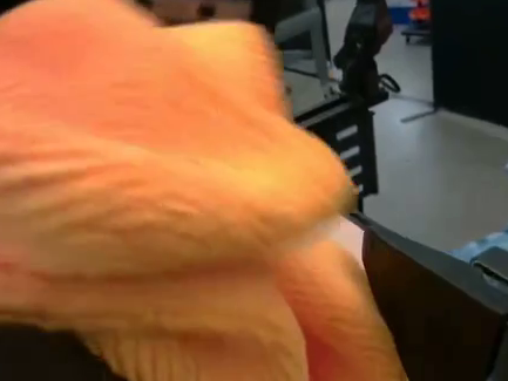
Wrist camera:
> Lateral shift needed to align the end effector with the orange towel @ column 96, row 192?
Roughly 0.030 m left for the orange towel @ column 96, row 192.
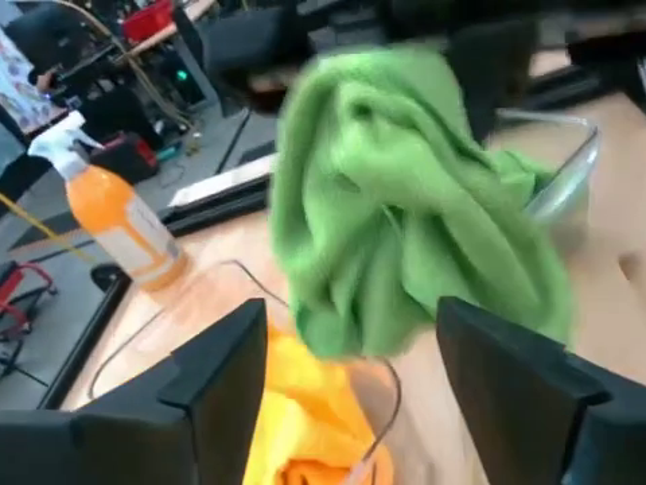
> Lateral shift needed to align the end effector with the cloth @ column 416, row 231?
Roughly 0.020 m right for the cloth @ column 416, row 231.
